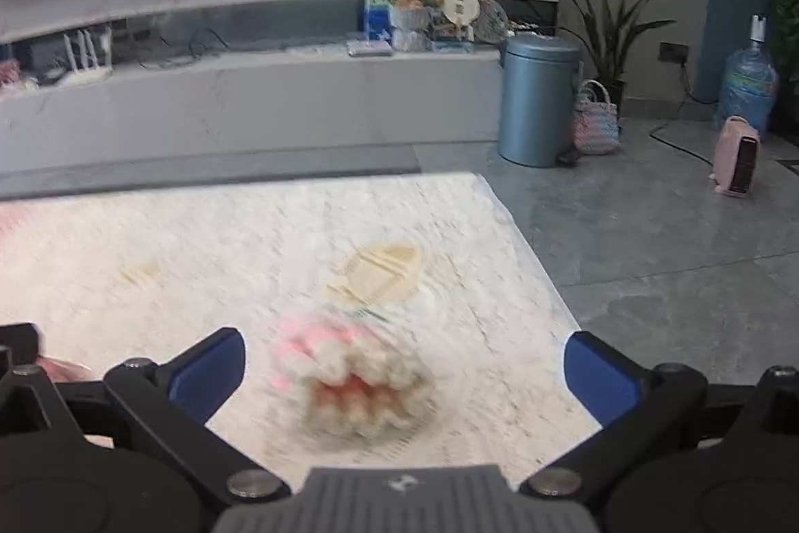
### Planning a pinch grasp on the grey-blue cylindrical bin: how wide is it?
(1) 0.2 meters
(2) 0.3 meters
(1)

